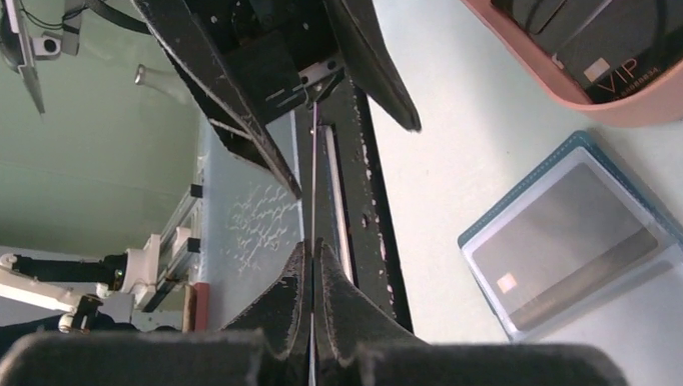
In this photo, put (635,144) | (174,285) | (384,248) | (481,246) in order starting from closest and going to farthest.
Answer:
(635,144) < (481,246) < (384,248) < (174,285)

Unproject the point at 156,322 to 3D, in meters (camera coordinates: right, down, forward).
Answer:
(-0.489, 0.343, 1.105)

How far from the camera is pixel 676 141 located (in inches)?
8.23

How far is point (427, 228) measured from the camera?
1.091 feet

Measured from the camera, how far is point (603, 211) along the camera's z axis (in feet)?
0.723

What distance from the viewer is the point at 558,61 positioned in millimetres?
259

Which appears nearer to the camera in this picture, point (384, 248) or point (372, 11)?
point (372, 11)

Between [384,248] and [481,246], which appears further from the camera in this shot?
[384,248]

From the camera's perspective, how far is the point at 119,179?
1649 millimetres

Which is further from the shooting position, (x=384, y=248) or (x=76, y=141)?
(x=76, y=141)

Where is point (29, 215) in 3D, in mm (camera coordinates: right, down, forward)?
(-1263, 91, 1664)

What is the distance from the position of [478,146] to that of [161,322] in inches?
41.79

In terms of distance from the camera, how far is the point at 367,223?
39.8 centimetres

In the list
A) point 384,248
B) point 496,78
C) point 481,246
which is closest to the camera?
point 481,246

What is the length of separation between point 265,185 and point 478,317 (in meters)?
0.387

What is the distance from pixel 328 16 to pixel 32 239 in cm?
204.5

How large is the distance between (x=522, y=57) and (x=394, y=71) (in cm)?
7.9

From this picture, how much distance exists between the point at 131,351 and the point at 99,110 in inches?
65.40

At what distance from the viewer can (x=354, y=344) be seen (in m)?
0.066

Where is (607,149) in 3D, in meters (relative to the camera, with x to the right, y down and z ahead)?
(0.140, -0.023, 0.234)

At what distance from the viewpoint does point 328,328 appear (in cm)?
7.6

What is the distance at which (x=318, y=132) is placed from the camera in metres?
0.501

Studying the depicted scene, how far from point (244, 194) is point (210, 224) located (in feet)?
0.528
